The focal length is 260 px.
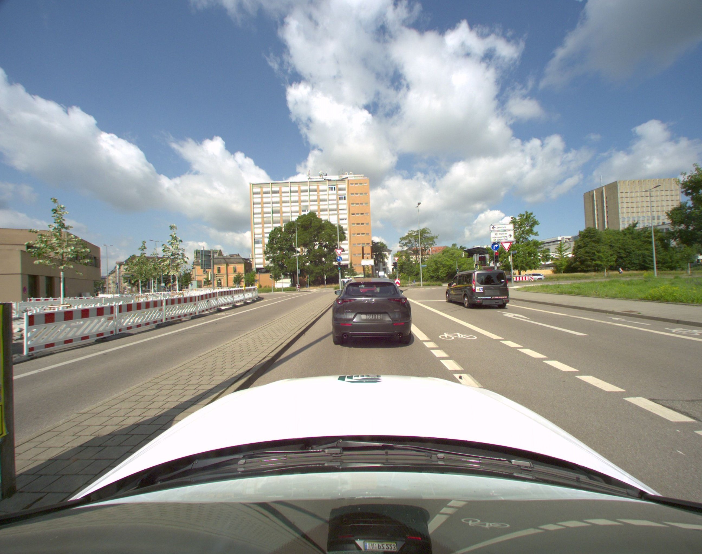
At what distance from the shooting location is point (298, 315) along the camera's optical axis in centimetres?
1010

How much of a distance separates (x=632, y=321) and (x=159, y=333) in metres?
14.9

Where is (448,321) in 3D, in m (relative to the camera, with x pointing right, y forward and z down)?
(3.14, 8.86, 1.52)

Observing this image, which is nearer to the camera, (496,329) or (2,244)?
(496,329)

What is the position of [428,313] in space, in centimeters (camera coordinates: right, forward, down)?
(302, 1095, 155)

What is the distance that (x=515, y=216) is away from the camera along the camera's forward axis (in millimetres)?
61205

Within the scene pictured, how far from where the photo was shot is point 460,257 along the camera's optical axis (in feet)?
179

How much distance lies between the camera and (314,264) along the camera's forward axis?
6649cm

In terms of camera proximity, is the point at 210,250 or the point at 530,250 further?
the point at 530,250

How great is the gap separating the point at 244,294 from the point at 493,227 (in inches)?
759

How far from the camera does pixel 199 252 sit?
107 ft

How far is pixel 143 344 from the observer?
6929mm

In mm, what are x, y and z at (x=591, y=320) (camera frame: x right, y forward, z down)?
(7601, 8483, 1429)

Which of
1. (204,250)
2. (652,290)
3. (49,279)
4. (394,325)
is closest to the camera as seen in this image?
(394,325)

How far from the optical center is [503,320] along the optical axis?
8.82 metres

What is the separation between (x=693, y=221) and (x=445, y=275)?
53.6m

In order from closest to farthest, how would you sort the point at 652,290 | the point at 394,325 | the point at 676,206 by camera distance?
1. the point at 394,325
2. the point at 652,290
3. the point at 676,206

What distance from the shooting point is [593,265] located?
59.4 m

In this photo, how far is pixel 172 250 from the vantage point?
18.5m

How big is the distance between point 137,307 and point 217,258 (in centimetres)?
2761

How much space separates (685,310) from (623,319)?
7.49 ft

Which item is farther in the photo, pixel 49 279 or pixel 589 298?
pixel 49 279

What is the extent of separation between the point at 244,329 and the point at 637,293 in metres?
17.0
